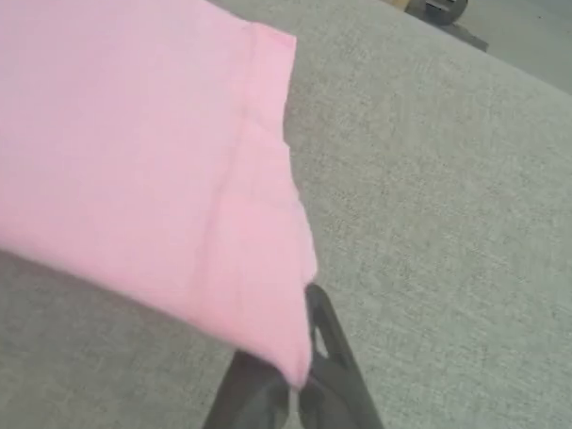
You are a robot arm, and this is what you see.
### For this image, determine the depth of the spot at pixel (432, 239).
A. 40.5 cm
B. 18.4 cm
B. 18.4 cm

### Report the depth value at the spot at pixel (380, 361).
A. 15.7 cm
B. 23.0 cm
A. 15.7 cm

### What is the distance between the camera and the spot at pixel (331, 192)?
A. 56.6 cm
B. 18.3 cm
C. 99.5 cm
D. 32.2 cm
B. 18.3 cm

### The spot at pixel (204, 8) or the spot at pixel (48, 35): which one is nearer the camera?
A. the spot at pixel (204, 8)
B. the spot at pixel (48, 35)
B. the spot at pixel (48, 35)

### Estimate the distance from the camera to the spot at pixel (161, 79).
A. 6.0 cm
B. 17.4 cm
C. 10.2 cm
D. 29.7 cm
B. 17.4 cm

